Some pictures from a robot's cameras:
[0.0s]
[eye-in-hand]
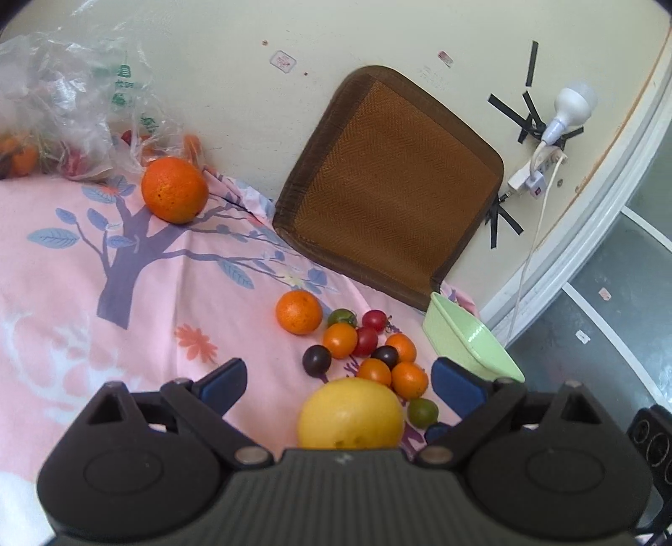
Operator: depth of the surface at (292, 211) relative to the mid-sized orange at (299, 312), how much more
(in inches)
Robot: 9.0 in.
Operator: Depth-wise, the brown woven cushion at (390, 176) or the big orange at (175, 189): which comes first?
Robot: The big orange.
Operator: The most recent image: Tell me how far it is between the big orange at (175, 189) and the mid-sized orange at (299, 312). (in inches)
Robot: 6.5 in.
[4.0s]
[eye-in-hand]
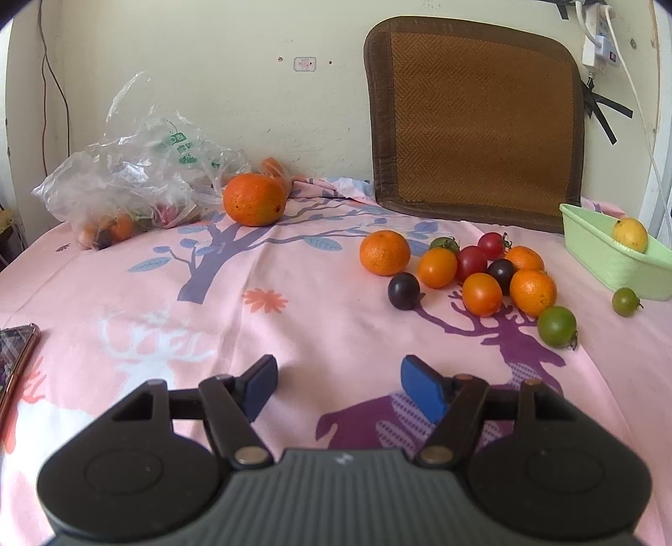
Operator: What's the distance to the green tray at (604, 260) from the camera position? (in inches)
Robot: 9.7 in.
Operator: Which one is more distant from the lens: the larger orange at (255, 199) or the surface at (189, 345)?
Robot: The larger orange at (255, 199).
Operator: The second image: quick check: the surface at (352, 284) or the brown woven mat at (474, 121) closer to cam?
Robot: The surface at (352, 284).
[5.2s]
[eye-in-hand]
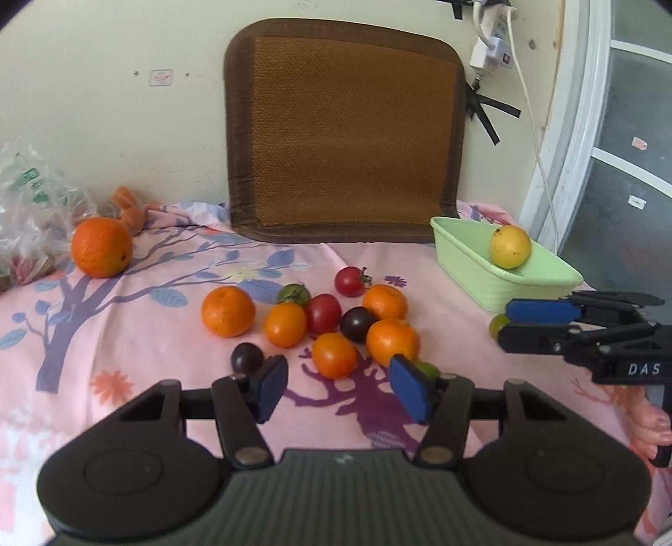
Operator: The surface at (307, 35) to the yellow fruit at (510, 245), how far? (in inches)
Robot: 16.0 in.
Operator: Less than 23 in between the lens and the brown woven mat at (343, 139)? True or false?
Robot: True.
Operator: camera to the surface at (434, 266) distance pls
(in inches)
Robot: 15.3 in.
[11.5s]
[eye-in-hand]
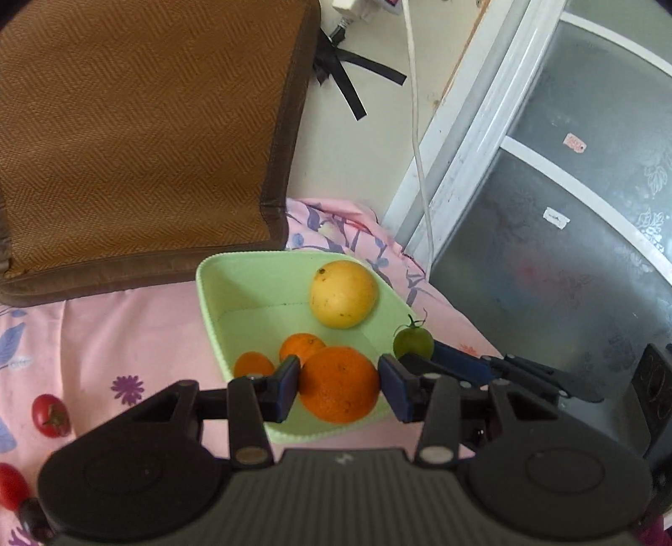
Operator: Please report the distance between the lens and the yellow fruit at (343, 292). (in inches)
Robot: 10.6 in.
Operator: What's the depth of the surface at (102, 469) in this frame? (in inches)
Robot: 1.7 in.
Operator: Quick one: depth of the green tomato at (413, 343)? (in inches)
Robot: 8.1 in.
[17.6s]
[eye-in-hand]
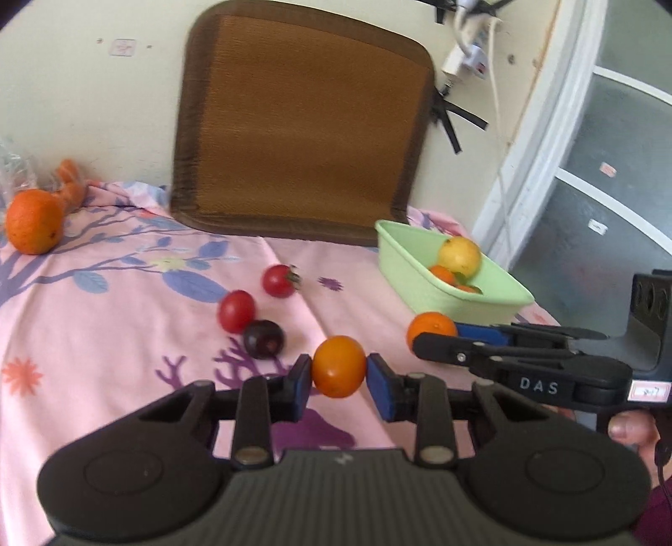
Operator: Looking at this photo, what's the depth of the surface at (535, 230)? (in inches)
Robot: 22.9 in.
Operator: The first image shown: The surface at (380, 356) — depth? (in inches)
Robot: 11.7 in.
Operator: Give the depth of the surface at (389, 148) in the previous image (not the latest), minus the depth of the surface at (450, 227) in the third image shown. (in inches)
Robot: 2.8 in.
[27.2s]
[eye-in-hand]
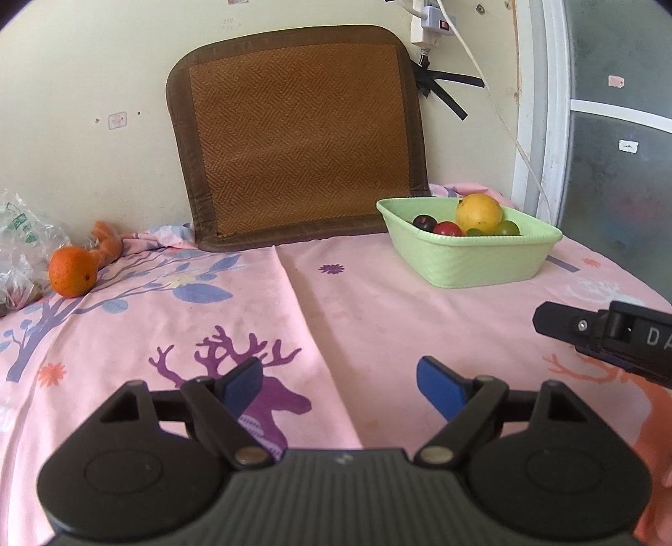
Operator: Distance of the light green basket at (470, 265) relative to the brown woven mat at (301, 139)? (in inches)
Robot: 12.6 in.
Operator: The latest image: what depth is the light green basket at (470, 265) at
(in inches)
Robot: 10.1 in.
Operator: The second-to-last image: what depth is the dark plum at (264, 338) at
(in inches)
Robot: 7.8 in.
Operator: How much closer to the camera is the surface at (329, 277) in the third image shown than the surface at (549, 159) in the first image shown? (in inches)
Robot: 7.6 in.
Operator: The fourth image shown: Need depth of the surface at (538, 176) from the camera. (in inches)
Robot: 15.1 in.
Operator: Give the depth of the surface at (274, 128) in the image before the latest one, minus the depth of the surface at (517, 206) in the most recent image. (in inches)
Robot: -8.7 in.
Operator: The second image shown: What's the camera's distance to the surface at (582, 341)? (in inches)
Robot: 7.3 in.
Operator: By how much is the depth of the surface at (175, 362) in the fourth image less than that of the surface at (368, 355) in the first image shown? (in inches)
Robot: 3.8 in.
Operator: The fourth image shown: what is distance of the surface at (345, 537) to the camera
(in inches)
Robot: 1.5 in.
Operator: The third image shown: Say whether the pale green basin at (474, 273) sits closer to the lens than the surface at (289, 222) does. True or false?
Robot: True.
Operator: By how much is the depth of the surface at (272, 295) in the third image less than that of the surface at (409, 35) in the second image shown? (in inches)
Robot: 2.5 in.
